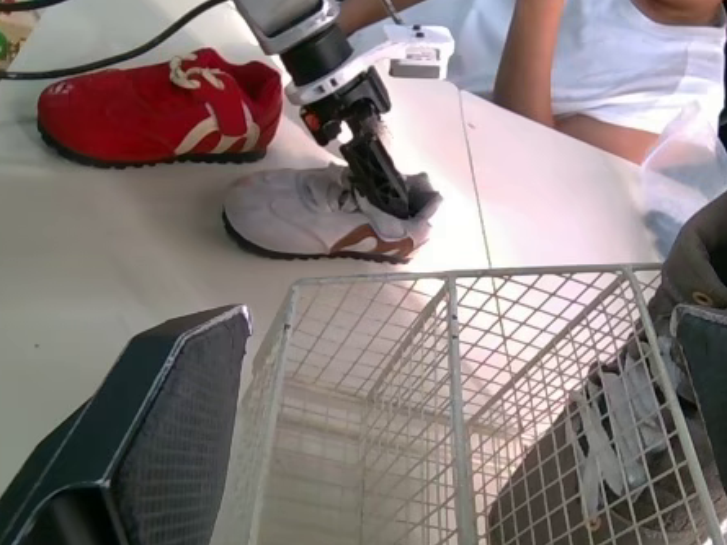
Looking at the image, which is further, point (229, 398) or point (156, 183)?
point (156, 183)

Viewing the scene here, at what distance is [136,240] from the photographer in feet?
1.348

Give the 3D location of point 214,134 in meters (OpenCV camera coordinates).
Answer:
(-0.103, -0.096, 0.453)

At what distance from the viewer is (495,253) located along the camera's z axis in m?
0.548

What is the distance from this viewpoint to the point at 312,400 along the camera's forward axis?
1.245ft

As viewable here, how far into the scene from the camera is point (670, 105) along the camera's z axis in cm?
85.8

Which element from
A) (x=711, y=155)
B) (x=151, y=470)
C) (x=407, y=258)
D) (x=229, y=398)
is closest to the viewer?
(x=151, y=470)

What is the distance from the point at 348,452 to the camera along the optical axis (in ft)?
1.219

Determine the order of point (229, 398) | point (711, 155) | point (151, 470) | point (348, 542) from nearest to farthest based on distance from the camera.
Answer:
point (151, 470) → point (229, 398) → point (348, 542) → point (711, 155)

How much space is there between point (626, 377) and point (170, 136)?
1.081ft

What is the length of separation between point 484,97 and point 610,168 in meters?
0.246

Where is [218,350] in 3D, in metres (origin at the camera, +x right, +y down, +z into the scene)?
(-0.020, 0.011, 0.089)

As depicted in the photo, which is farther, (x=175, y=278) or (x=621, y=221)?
(x=621, y=221)

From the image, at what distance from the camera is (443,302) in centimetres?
28.3

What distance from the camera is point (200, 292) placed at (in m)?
0.403

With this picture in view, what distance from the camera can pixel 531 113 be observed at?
0.841m

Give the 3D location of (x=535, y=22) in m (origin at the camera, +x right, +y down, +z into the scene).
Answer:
(0.214, -0.314, 0.783)

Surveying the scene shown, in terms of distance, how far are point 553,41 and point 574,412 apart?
641mm

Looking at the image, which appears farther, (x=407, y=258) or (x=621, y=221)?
(x=621, y=221)

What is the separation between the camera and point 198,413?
0.080m

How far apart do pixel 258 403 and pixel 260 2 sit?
0.779 feet

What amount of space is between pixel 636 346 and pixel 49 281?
1.032 feet

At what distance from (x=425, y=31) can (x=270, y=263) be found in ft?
0.622
